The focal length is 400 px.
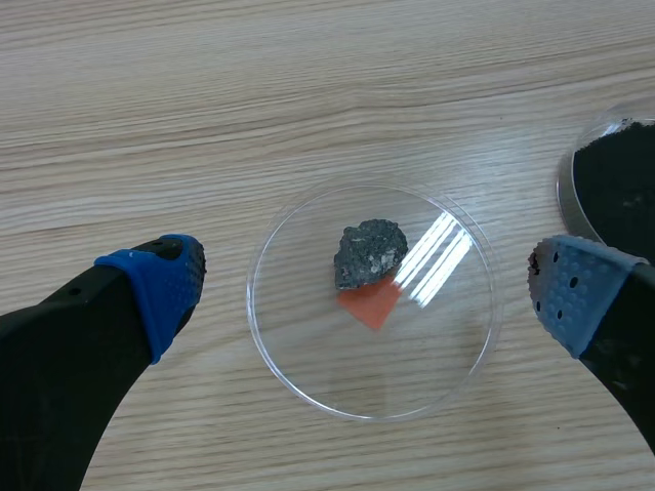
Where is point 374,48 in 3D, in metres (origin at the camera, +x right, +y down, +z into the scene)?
(0.023, -0.096, 0.198)

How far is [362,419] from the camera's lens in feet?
0.442

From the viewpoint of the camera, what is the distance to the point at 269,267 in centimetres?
15.7

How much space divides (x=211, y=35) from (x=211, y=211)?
0.331 feet

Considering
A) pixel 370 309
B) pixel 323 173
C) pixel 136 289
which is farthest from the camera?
pixel 323 173

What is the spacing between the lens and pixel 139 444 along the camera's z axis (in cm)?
13.4

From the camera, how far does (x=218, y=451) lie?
13.2 cm

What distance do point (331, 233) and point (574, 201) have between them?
96 mm

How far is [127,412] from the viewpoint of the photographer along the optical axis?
0.453 feet

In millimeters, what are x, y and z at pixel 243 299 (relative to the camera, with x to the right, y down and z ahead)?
(-32, 21, 152)

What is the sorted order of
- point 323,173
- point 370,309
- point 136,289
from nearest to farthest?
point 136,289 < point 370,309 < point 323,173

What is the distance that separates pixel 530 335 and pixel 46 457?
142 mm

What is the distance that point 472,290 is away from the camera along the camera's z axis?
0.150m

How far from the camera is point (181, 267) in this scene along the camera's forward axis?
103 mm

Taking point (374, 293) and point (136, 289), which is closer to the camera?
point (136, 289)

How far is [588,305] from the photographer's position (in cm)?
8.6

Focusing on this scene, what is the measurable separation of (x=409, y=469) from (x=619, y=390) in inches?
2.86

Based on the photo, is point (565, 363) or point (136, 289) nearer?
point (136, 289)

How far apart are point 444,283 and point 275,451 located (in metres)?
0.084

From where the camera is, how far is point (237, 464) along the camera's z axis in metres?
0.131

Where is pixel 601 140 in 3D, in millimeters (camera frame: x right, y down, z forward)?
(117, -45, 171)

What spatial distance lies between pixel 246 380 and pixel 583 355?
103 millimetres

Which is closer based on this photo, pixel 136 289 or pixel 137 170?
pixel 136 289
